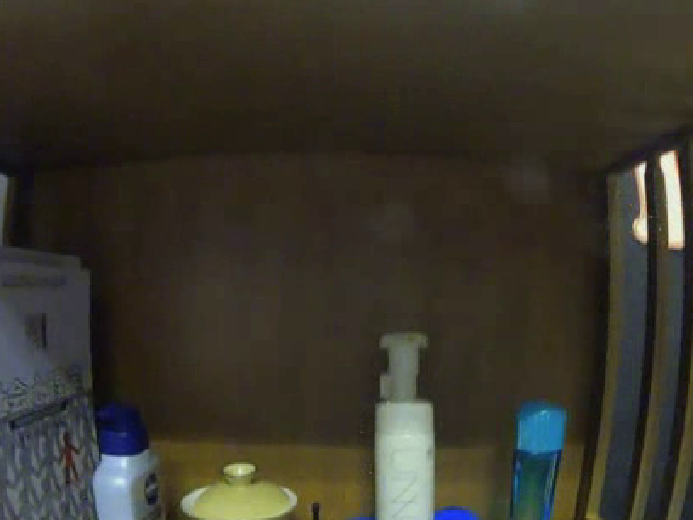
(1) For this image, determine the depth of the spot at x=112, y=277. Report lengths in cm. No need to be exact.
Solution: 46 centimetres
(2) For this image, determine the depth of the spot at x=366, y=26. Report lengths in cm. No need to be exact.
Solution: 26 centimetres
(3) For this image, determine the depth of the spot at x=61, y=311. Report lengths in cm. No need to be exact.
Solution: 36 centimetres
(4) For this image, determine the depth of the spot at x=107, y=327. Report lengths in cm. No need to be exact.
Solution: 45 centimetres
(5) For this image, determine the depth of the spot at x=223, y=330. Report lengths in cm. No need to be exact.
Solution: 45 centimetres
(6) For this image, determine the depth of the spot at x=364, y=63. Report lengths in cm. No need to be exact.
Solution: 30 centimetres
